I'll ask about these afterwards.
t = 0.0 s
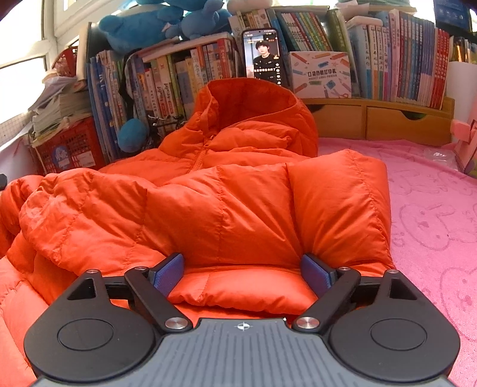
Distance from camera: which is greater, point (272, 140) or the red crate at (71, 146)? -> the red crate at (71, 146)
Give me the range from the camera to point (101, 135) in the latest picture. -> 45.4 cm
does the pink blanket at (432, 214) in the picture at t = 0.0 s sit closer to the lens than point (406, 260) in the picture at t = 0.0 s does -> no
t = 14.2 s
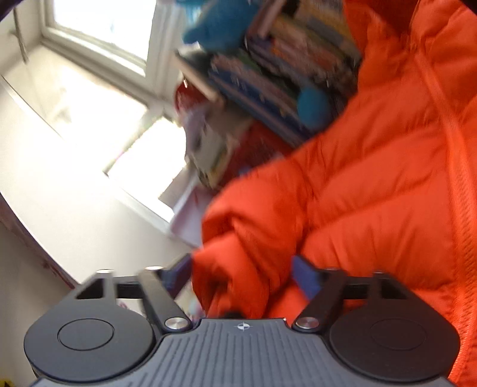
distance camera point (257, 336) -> 5.3 cm
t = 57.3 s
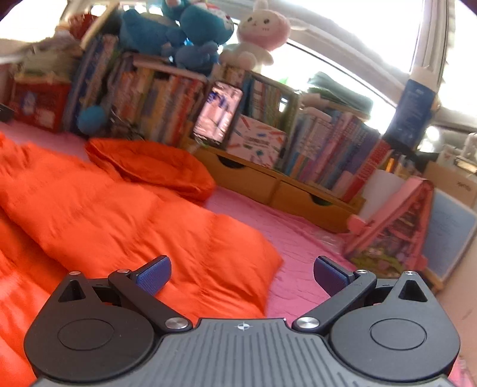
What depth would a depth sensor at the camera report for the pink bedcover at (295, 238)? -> 44.8 cm
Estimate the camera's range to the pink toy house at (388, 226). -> 39.4 cm
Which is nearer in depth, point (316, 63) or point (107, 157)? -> point (107, 157)
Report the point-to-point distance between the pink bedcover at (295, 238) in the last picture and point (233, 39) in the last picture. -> 54.6 cm
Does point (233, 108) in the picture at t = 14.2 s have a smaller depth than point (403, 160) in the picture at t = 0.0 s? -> no
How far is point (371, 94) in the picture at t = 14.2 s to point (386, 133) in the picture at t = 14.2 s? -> 5.3 cm
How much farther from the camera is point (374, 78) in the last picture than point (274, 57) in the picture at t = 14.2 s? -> 22.1 cm
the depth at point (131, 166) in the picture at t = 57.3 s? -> 34.8 cm
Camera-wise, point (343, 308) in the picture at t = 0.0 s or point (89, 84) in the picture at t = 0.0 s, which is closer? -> point (343, 308) in the picture at t = 0.0 s
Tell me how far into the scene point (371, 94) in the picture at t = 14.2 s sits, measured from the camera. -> 15.6 cm
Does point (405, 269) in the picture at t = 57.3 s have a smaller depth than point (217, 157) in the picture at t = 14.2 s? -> yes
